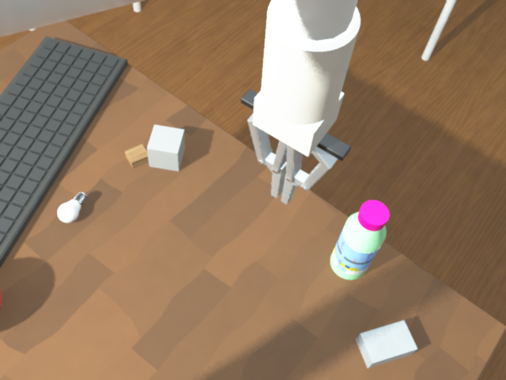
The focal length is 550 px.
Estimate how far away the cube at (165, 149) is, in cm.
71.5
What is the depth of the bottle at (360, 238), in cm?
59.1
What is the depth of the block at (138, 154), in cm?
72.4
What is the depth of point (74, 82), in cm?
76.5
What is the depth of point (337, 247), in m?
0.624
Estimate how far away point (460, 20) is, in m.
2.159
